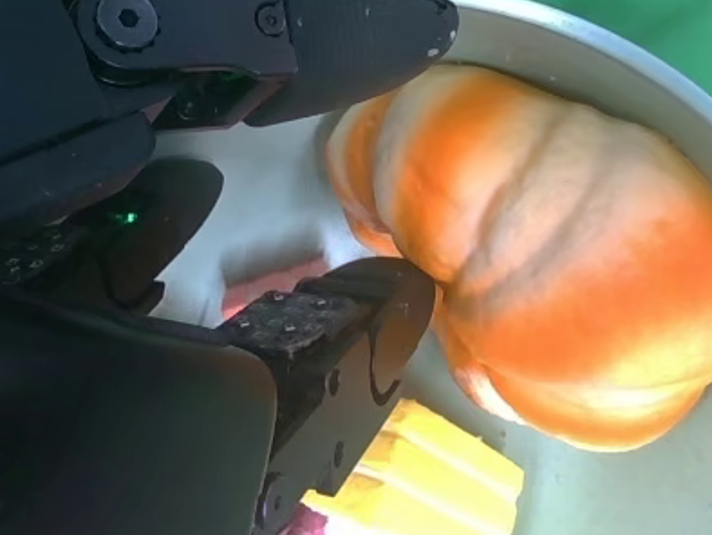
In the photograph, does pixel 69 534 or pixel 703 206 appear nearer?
pixel 69 534

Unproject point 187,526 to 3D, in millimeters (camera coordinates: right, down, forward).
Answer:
(-22, 34, 92)

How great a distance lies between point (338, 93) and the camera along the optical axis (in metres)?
0.14

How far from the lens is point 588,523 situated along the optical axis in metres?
0.25

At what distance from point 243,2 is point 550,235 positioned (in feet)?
0.25

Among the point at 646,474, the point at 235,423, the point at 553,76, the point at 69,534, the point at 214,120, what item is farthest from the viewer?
the point at 646,474

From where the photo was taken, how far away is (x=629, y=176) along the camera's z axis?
5.57 inches

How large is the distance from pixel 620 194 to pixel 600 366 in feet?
0.11

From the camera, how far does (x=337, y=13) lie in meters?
0.13

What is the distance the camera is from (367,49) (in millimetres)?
132

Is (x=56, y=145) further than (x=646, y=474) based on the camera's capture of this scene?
No

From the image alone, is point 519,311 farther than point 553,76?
No

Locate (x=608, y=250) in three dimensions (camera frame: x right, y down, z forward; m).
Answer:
(0.048, -0.004, 0.141)

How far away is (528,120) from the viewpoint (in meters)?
0.15

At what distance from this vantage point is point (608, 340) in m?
0.14

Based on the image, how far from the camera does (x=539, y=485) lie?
0.26 metres

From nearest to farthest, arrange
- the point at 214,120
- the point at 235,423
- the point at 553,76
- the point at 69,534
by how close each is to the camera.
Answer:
1. the point at 69,534
2. the point at 235,423
3. the point at 214,120
4. the point at 553,76

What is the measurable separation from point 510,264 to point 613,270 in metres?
0.02

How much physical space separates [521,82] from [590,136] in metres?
0.04

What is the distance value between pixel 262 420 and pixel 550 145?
82 mm

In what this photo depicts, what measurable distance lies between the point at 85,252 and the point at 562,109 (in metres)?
0.10

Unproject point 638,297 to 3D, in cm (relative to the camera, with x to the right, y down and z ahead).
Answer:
(5.3, 0.5, 14.0)

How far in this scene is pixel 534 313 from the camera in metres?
0.15
